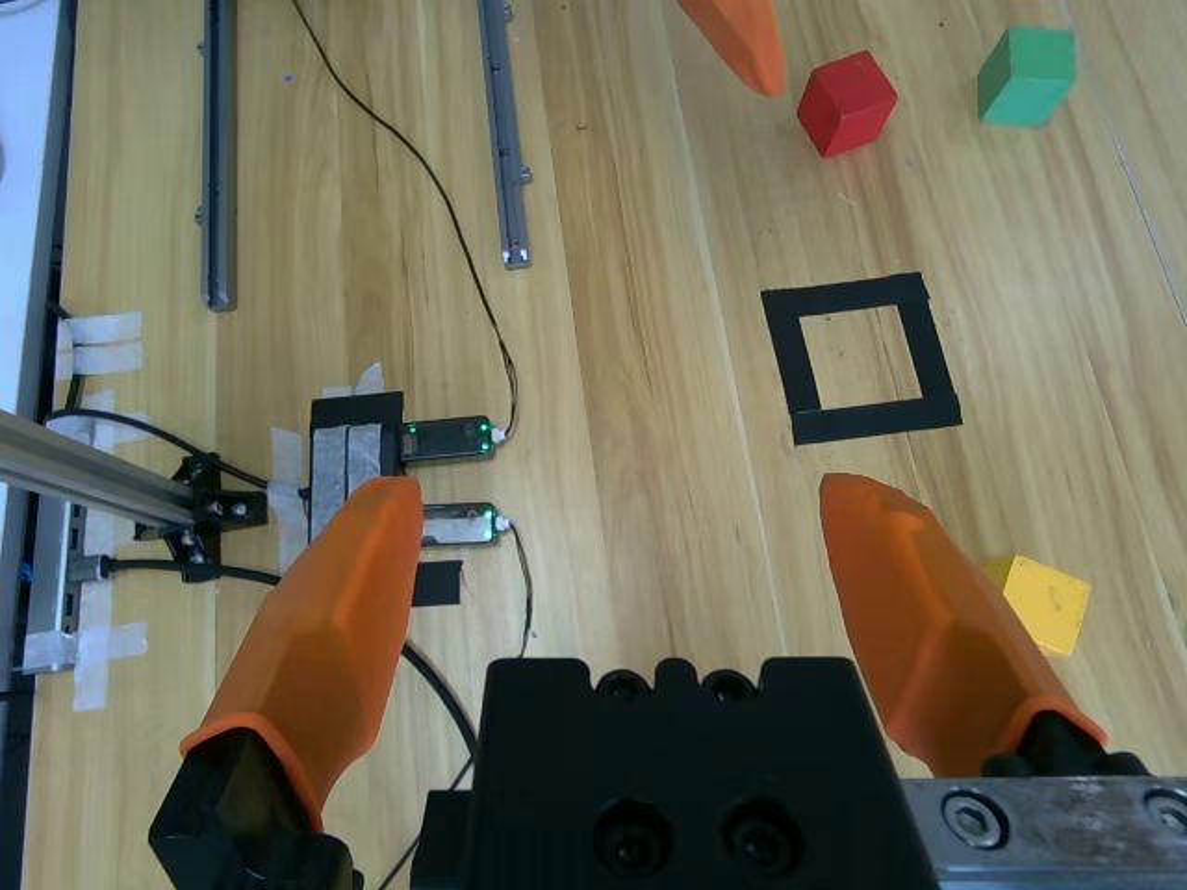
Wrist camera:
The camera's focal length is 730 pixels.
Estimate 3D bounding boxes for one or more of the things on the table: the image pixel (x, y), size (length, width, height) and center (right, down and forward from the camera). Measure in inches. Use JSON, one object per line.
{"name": "red cube", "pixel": [846, 102], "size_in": [1.8, 1.8, 1.6], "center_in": [6.3, -8.4, 18.5]}
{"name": "green cube", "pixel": [1028, 73], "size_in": [1.8, 1.6, 1.6], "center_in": [10.9, -9.3, 18.7]}

